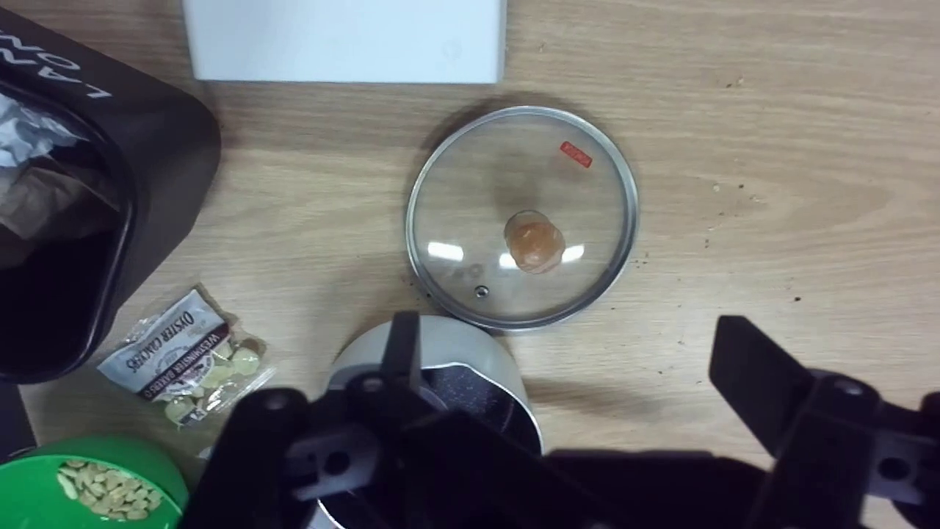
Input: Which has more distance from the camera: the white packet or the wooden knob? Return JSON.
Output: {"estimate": "white packet"}
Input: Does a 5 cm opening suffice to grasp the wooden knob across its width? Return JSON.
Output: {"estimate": true}
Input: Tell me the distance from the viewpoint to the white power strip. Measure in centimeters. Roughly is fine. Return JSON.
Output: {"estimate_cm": 29}
